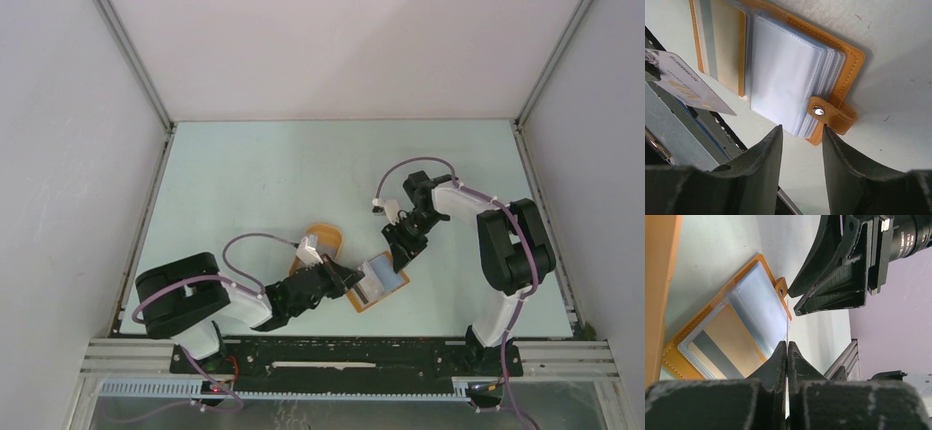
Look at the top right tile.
the pale green table at 926,67 observed depth: 0.100 m
the point at 853,14 camera distance: 0.108 m
the metal snap at 823,113 depth value: 0.141 m
the pale green table at 926,67–the metal snap at 823,113 distance: 0.070 m
range to the small orange-tan folding card holder at 791,71: 0.139 m
the point at 861,160/the point at 693,129 closer to camera: The point at 861,160
estimated 3D distance, the point at 811,53 to the point at 853,14: 0.033 m
